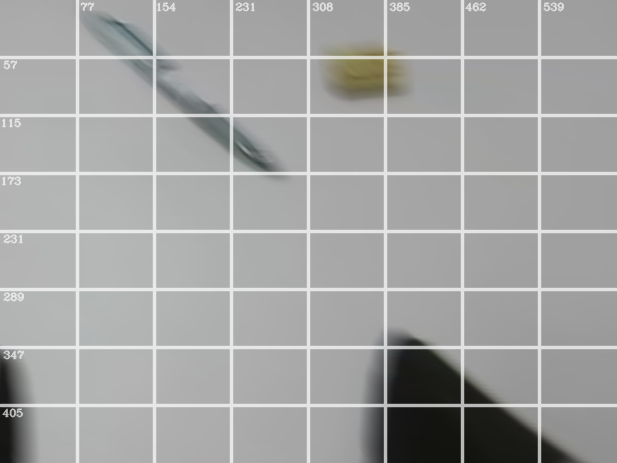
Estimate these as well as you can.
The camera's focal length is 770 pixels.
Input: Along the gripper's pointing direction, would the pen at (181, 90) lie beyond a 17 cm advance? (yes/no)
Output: yes
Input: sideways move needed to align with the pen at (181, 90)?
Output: left 0.4 cm
